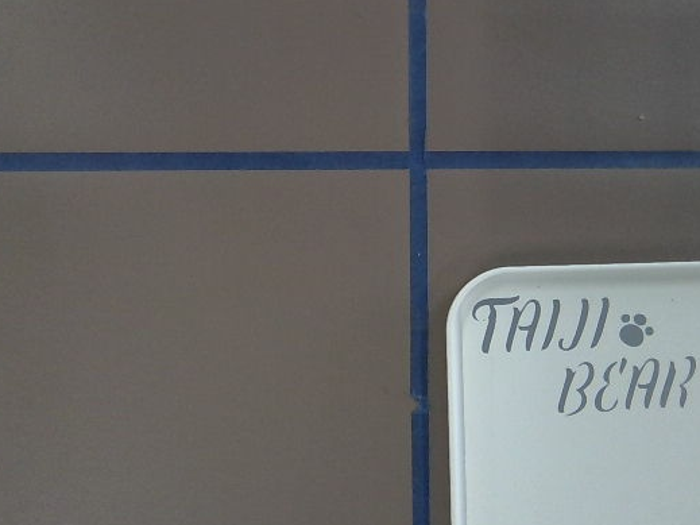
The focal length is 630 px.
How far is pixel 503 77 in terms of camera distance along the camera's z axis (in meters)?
0.354

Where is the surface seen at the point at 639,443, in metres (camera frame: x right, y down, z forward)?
(0.165, 0.103, 0.360)

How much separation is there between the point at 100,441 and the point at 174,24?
0.754ft

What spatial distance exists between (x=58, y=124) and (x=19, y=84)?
29 mm

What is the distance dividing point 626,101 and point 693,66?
0.044 meters

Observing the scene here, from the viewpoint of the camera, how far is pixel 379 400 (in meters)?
0.350

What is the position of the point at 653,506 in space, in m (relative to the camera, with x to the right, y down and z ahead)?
(0.173, 0.140, 0.360)

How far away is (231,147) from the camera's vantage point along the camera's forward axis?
341 millimetres

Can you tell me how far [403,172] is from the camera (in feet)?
1.148

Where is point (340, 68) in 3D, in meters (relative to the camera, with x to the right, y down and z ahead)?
(-0.005, -0.106, 0.346)

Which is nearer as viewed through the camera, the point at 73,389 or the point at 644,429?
the point at 73,389

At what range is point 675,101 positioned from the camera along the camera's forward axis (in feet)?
1.193

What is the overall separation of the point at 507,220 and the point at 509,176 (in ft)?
0.081

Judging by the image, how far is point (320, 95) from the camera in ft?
1.133

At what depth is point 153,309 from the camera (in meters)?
0.338

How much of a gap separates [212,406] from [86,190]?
0.136 m

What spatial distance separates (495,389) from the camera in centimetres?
35.2

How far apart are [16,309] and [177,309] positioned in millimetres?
86

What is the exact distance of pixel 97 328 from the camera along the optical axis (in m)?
0.336

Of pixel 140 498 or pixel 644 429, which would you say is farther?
pixel 644 429
